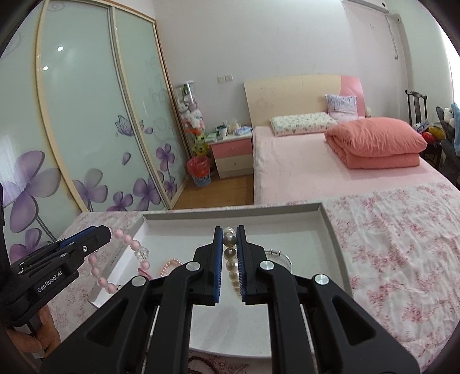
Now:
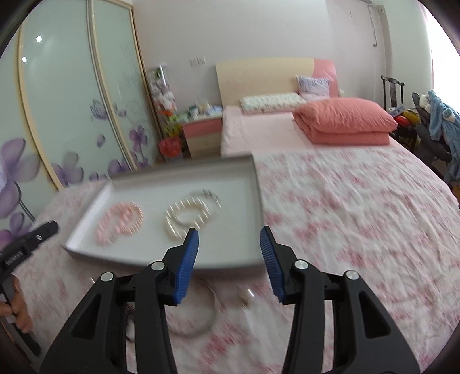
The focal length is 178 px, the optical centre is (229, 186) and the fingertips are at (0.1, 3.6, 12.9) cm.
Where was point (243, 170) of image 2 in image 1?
[309, 220]
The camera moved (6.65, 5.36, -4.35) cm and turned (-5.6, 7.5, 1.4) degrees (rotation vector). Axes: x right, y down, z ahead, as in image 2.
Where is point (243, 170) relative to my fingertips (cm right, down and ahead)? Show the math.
Same point in image 1: (309, 220)
Lens distortion: too large to triangulate
Depth by eye: about 31.5 cm
Right of the camera = (x - centre x) * depth / focal length = (243 - 229) * 31.5 / 178 = 2.5 cm
Down from the camera = (y - centre y) * depth / focal length = (170 - 186) * 31.5 / 178 = -2.8 cm
From the fingertips = (right, down, depth) - fingertips = (2.5, -2.8, 31.5) - (0.1, 3.6, 12.9) = (2.4, -6.4, 18.6) cm
If I closed now, would that point be between the fingertips? no
